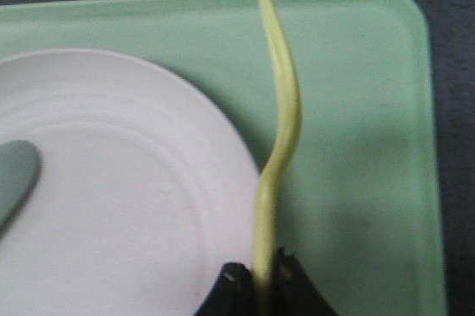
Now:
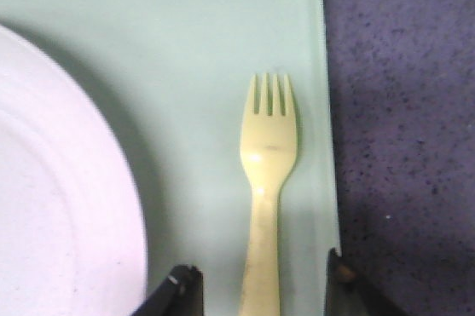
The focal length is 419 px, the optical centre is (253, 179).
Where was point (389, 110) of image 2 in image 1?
out of view
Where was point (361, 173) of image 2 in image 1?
[459, 197]
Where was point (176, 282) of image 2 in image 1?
on the gripper
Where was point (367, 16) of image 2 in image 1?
[464, 61]
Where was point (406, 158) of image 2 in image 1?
out of view
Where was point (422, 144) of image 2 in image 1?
out of view
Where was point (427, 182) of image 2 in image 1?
out of view
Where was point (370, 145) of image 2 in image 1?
[468, 173]
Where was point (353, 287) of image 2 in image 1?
on the gripper
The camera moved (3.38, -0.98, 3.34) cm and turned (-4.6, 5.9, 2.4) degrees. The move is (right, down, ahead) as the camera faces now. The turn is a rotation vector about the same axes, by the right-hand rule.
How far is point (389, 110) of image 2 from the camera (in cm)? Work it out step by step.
In image 1: out of view, so can't triangulate
Estimated depth ≈ 19.9 cm
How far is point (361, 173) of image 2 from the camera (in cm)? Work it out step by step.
In image 1: (459, 197)
Lens distortion: small
Without the rotation = (459, 197) rotated by (4.6, -5.9, -2.4) degrees = (408, 156)
Parallax in x = 408 - 361 = 47 px
Pixels from centre = 408 - 253 = 155 px
Depth = (focal length · move right - pixels from centre · move ahead) / parallax = (419 · 3.38 - 155 · 3.34) / 47 = (1416.22 - 517.7) / 47 = 898.52 / 47 = 19.1 cm
